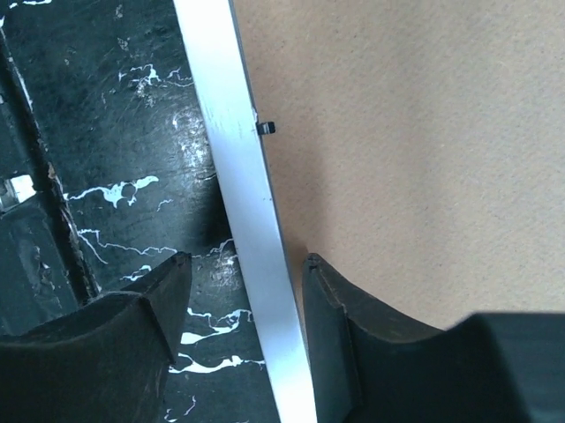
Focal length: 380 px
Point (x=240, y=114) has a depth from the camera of 14.8cm.
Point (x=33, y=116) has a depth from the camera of 15.8cm.
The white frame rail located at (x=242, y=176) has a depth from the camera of 15.6cm.
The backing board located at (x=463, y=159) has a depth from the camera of 14.6cm.
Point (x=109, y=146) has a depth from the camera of 16.1cm.
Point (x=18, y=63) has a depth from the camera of 15.2cm.
